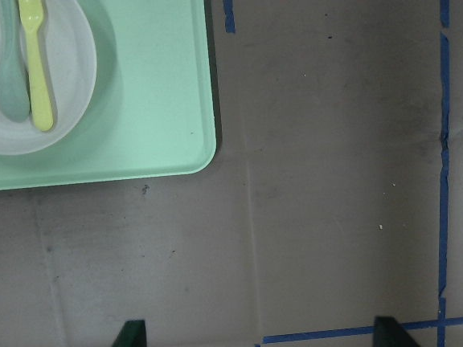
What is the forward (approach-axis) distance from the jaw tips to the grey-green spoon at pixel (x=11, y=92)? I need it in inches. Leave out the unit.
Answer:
10.4
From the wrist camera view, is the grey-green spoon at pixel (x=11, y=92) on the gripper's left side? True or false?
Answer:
true
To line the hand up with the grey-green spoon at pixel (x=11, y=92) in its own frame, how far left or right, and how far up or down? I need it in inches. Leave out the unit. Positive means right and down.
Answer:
[-10.1, -5.6]
